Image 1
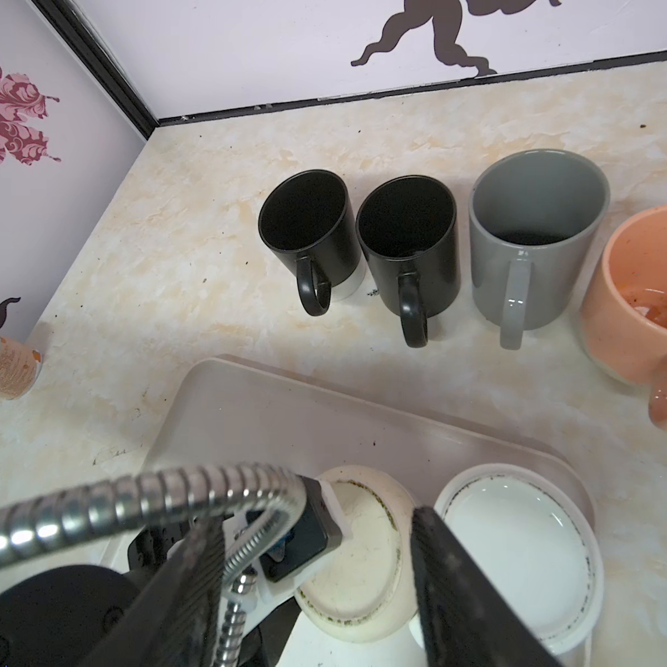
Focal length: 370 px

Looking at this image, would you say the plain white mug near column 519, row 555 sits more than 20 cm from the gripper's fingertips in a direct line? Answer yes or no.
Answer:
no
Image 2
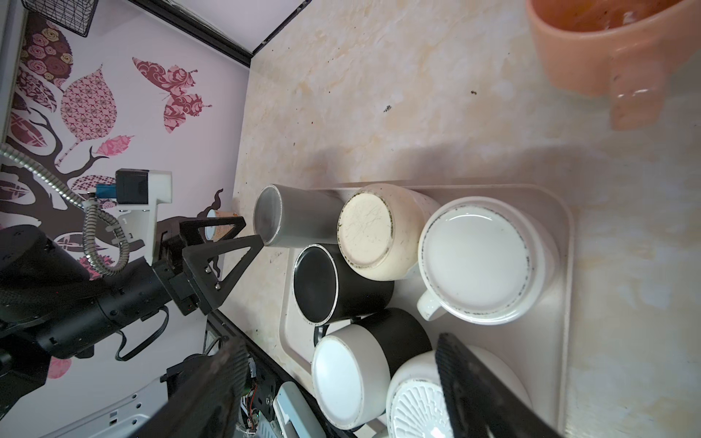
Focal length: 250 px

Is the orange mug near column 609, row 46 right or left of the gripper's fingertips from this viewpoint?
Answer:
right
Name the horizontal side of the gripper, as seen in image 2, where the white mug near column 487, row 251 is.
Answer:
right
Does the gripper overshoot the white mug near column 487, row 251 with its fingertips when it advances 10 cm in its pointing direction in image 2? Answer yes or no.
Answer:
yes
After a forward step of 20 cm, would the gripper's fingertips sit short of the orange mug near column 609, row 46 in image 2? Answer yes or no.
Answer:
no
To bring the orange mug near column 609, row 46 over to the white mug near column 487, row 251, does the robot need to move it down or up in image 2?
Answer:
down
